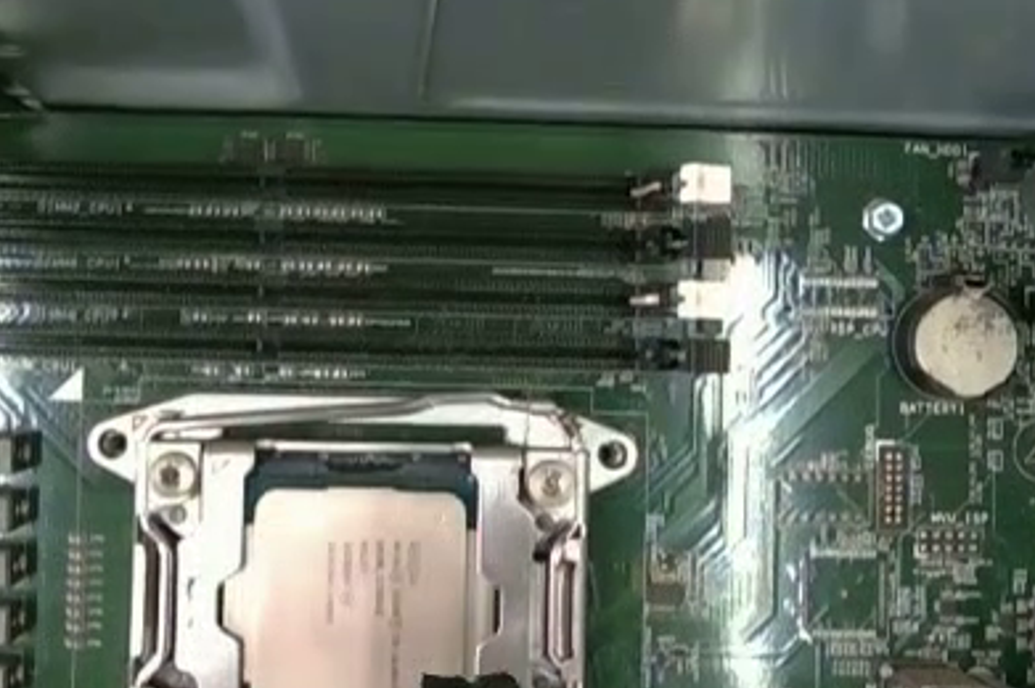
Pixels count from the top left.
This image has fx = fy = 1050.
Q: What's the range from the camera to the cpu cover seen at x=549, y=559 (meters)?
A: About 0.192 meters from the camera.
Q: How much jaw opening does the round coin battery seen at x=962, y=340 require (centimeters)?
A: About 2.4 centimeters across.
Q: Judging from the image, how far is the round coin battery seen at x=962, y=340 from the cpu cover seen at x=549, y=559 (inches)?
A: I get 3.5 inches.
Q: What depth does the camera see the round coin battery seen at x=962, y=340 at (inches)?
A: 7.7 inches or so.
